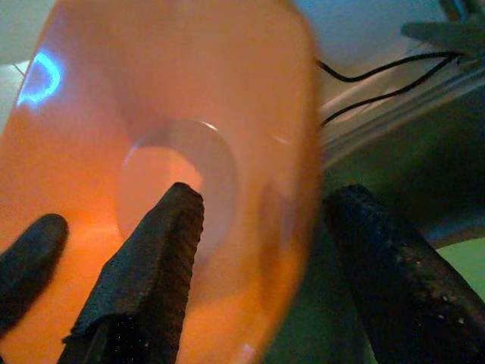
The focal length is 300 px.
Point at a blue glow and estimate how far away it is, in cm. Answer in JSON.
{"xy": [38, 96], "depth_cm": 19.7}
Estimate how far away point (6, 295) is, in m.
0.153
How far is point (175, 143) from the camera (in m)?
0.200
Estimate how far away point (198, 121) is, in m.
0.190
